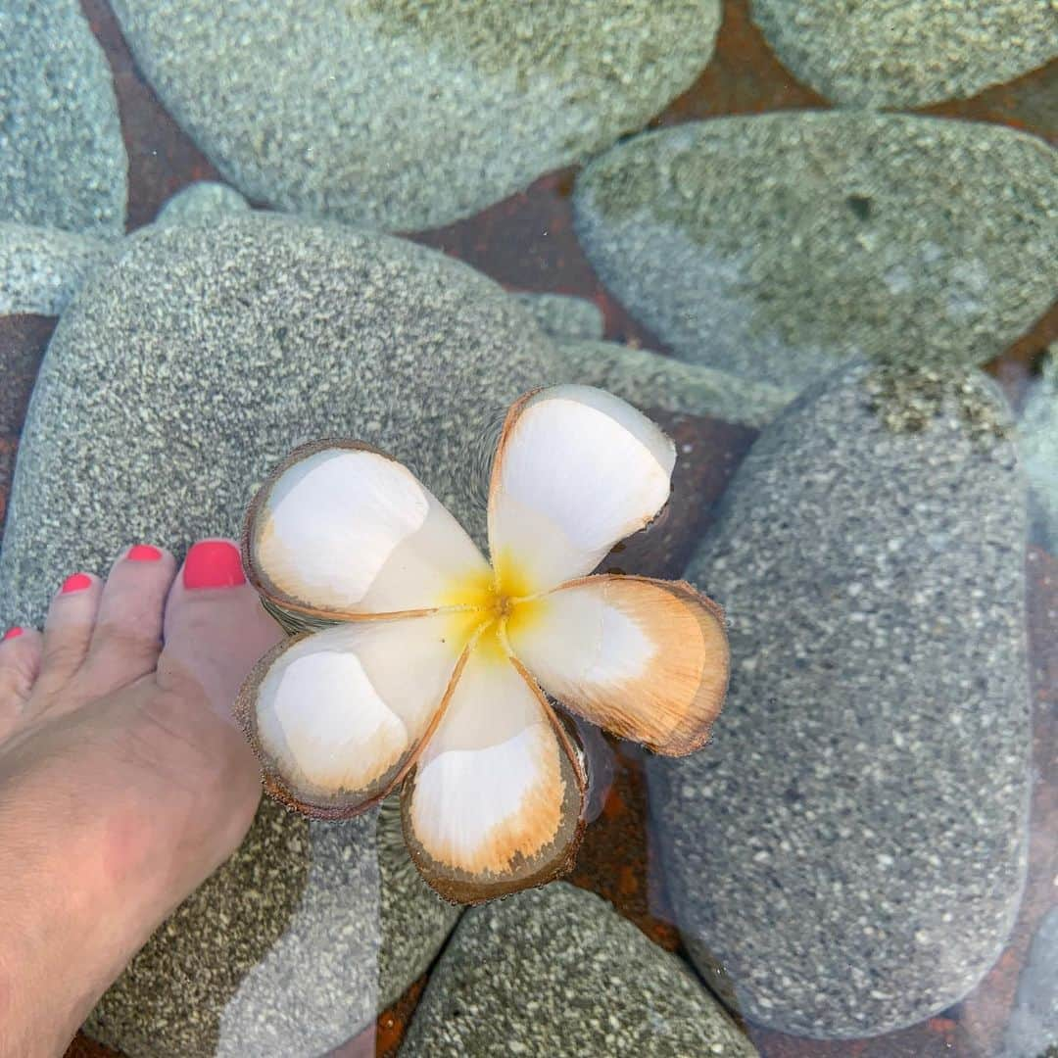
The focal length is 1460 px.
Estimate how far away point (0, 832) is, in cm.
35.4
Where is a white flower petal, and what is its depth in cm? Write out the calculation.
Pixel: (494, 788)
Edge pixels: (481, 899), (506, 658)
Apparent span = sqrt((506 - 481)^2 + (899 - 658)^2) = 242 px
Real span: about 4.6 cm
Depth = focal length * real span / apparent span = 1460 * 4.6 / 242 = 27.8 cm
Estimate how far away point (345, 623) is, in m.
0.286
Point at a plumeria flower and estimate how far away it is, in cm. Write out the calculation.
Pixel: (474, 639)
Edge pixels: (288, 804), (673, 461)
Apparent span = sqrt((673 - 288)^2 + (804 - 461)^2) = 516 px
Real span: about 9.9 cm
Depth = focal length * real span / apparent span = 1460 * 9.9 / 516 = 28.0 cm
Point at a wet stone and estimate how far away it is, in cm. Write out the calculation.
Pixel: (859, 719)
Edge pixels: (828, 1036), (875, 370)
Apparent span = sqrt((875 - 828)^2 + (1036 - 370)^2) = 668 px
Real span: about 18.0 cm
Depth = focal length * real span / apparent span = 1460 * 18.0 / 668 = 39.3 cm
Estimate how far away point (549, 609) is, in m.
0.283
